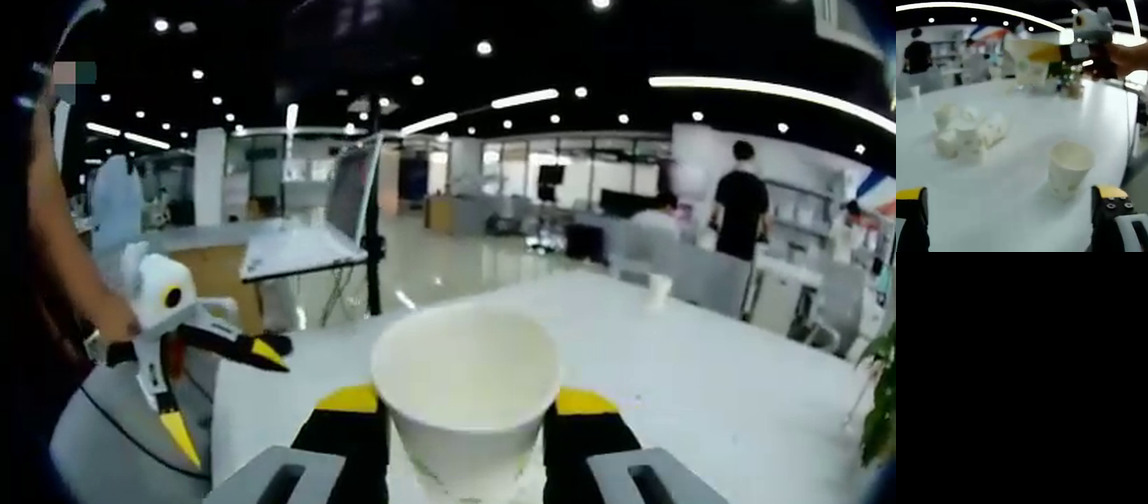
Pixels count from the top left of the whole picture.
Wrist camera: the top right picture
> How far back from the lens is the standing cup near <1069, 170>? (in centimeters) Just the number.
18.6
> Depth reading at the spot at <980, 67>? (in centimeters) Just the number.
247.7
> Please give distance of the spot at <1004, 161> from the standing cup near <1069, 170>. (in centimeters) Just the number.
16.6
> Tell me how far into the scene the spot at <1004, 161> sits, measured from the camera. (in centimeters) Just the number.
31.3
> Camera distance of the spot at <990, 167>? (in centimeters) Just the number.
29.2
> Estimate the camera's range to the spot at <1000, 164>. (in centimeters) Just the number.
30.2
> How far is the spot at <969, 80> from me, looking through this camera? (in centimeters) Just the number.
269.8
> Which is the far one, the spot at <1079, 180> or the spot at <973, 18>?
spot at <973, 18>
